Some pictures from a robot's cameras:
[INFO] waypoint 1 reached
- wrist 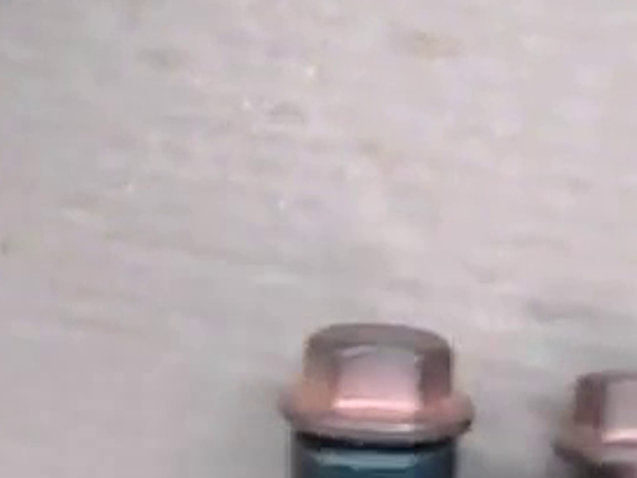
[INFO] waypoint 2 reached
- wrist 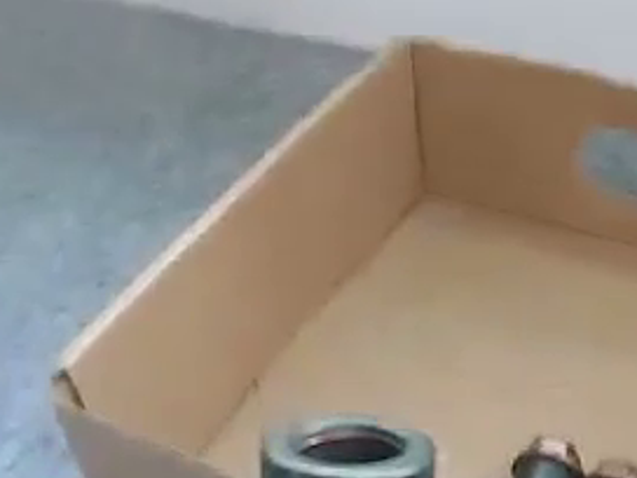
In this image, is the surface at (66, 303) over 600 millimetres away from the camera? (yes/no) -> no
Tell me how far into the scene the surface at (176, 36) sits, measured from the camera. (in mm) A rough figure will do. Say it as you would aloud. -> six hundred three millimetres
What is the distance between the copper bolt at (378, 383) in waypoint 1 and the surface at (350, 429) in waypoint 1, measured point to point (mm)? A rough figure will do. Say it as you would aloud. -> six millimetres
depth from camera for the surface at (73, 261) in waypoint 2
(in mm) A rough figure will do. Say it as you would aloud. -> four hundred forty-three millimetres
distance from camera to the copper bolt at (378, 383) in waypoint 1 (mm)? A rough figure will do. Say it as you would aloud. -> one hundred fourteen millimetres
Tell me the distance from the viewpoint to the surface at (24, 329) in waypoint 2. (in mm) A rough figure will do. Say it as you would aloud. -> four hundred ten millimetres
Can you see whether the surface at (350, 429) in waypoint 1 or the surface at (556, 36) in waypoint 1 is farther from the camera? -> the surface at (556, 36) in waypoint 1
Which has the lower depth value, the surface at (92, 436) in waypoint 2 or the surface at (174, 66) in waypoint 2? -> the surface at (92, 436) in waypoint 2
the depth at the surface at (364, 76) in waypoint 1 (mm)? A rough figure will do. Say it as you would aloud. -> one hundred fifty-three millimetres
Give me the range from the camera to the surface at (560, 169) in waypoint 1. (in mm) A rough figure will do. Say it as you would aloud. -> one hundred forty-six millimetres
